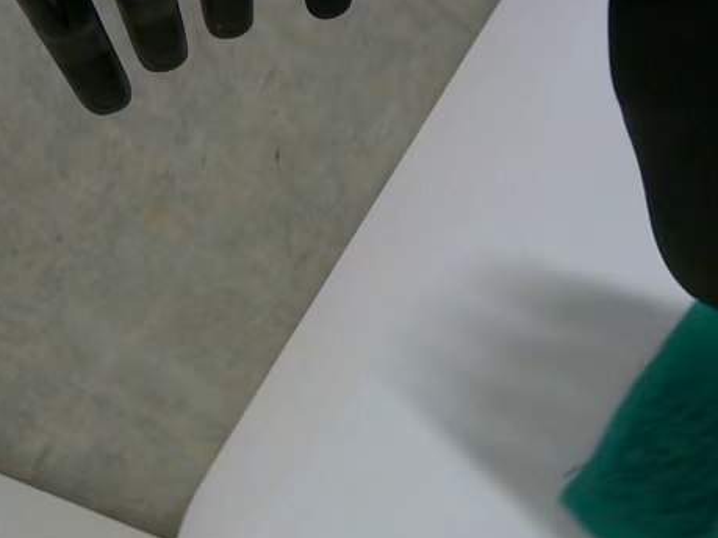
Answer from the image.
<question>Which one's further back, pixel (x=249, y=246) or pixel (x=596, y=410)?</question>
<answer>Pixel (x=249, y=246) sits farther back.</answer>
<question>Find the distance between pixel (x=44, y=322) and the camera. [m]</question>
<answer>0.515 metres from the camera.</answer>
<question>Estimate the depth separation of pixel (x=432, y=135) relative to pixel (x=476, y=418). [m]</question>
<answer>Something like 0.261 metres.</answer>
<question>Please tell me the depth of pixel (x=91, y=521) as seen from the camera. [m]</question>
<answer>About 0.524 metres.</answer>
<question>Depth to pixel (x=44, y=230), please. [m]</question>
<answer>Approximately 0.501 metres.</answer>
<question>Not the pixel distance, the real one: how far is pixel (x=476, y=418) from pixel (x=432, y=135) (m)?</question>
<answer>Somewhere around 0.321 metres.</answer>
